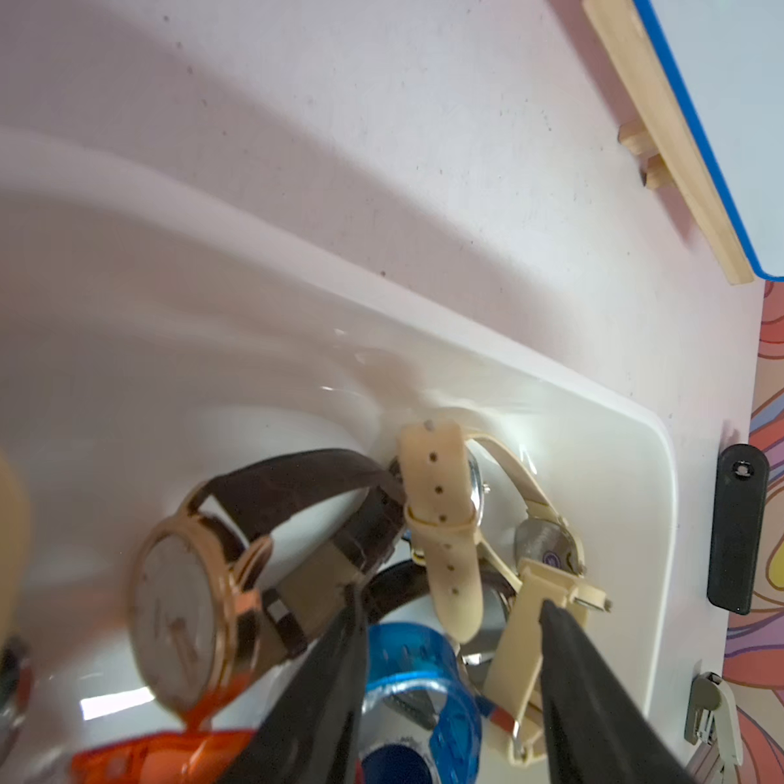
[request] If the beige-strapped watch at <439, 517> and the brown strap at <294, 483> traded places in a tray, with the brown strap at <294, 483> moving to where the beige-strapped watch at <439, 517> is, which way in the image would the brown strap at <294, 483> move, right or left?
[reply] Right
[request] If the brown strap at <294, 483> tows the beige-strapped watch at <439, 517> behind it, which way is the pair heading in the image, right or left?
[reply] Left
